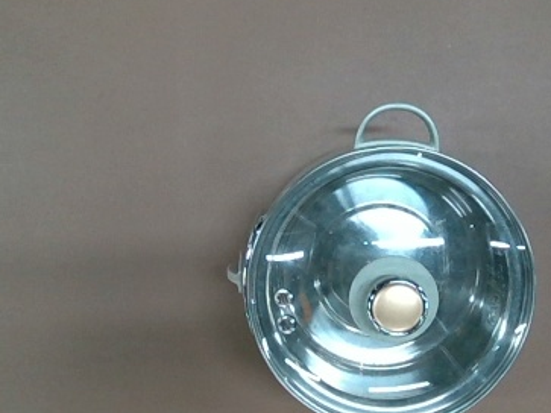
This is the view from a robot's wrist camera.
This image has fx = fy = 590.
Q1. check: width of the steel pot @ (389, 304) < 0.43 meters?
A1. Yes.

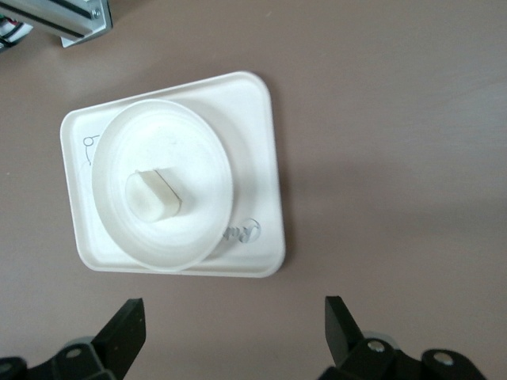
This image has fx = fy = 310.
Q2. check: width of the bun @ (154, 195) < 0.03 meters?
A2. No.

